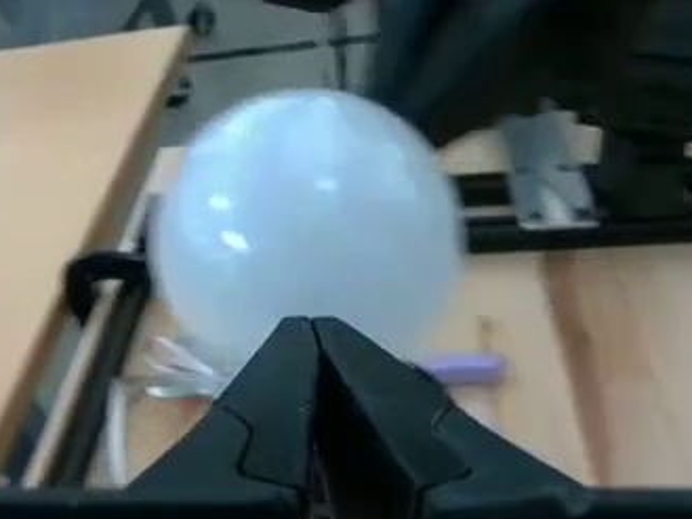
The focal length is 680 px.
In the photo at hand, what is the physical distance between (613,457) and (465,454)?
35.9 centimetres

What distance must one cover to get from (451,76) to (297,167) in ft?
0.149

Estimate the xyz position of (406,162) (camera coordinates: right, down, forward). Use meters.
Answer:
(0.012, -0.019, 0.137)

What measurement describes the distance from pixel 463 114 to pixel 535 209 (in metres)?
0.373

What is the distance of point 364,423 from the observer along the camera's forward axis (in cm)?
7.5

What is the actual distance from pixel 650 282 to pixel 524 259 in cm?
7.9

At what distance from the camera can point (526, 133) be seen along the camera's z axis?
573mm

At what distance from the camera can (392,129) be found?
0.138 metres

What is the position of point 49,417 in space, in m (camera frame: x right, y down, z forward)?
(-0.212, 0.113, 0.467)

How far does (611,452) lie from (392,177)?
12.33 inches

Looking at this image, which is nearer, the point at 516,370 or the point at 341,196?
the point at 341,196

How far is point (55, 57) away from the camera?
2.844ft

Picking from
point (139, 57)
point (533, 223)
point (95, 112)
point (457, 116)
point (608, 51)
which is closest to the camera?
point (457, 116)

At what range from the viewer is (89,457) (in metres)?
0.409

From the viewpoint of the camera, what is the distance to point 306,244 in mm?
124

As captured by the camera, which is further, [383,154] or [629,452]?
[629,452]

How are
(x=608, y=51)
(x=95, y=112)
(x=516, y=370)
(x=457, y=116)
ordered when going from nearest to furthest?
1. (x=457, y=116)
2. (x=608, y=51)
3. (x=516, y=370)
4. (x=95, y=112)

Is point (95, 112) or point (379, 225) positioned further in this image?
point (95, 112)

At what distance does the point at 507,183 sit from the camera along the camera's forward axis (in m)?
0.538

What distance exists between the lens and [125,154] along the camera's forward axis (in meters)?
0.662

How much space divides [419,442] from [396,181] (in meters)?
0.073

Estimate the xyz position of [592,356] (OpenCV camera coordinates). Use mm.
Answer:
(146, 58, 438)

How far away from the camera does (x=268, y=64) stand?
8.223ft
